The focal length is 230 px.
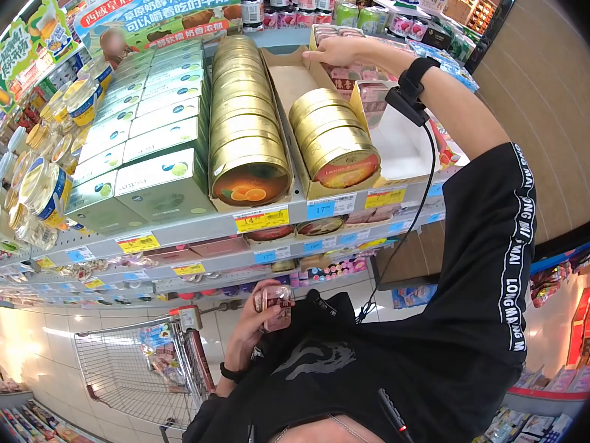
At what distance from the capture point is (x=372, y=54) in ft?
0.751

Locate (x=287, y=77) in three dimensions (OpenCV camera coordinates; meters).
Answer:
(-0.013, -0.312, 0.425)

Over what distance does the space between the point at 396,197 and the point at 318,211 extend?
0.146 metres

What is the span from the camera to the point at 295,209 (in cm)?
33.9

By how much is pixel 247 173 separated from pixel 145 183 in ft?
0.380

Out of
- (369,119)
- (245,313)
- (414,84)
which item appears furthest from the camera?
(245,313)

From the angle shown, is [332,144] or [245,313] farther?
[245,313]

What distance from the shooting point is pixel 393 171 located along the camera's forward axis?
13.56 inches

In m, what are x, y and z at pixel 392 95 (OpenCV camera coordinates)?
(0.143, -0.181, 0.270)

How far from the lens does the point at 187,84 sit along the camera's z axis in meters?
0.268

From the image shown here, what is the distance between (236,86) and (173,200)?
0.197 meters

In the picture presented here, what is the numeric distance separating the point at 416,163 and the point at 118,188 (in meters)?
0.454

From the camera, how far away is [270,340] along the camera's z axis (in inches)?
21.08

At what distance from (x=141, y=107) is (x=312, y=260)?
0.877 meters

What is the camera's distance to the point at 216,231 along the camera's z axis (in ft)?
1.129

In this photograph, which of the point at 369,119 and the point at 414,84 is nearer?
the point at 414,84

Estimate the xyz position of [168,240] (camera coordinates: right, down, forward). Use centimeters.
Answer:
(-20.3, 3.0, 32.7)

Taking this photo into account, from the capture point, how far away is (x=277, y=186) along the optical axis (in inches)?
11.47

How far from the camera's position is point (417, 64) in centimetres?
19.6

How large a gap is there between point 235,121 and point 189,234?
0.189 metres

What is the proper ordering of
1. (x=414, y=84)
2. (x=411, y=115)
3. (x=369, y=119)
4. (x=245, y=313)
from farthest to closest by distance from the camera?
(x=245, y=313), (x=369, y=119), (x=411, y=115), (x=414, y=84)

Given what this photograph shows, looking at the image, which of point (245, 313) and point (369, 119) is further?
point (245, 313)

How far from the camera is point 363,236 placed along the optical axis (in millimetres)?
564
